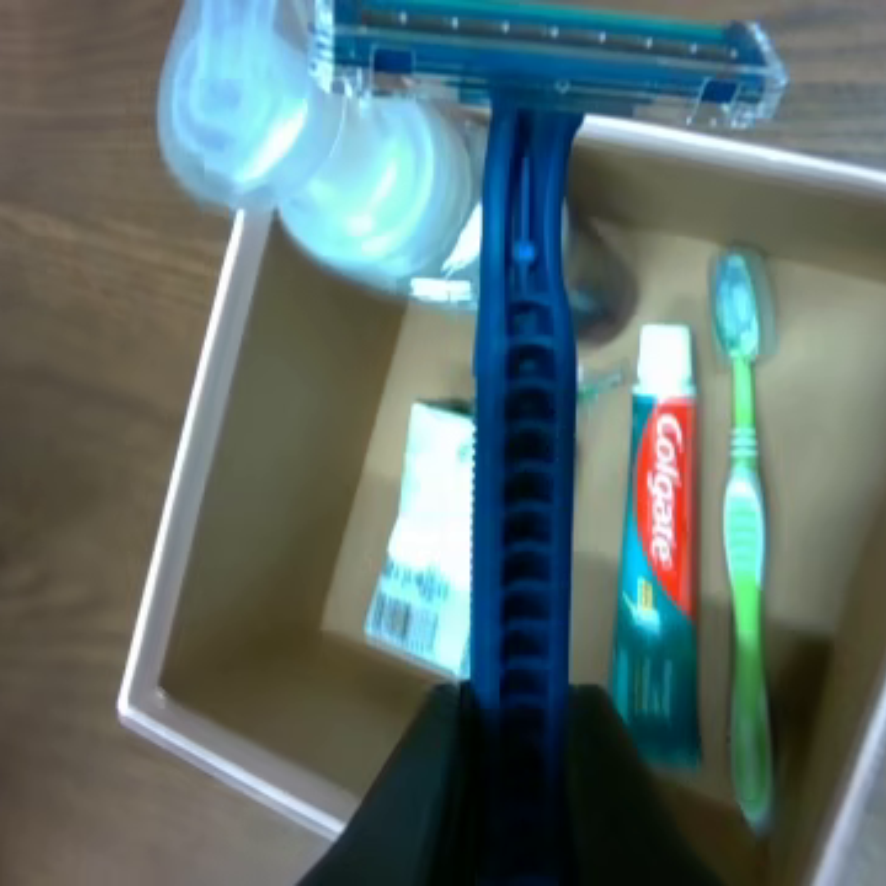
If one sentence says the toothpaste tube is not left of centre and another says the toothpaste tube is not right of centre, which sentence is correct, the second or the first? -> the first
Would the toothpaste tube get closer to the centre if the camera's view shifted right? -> yes
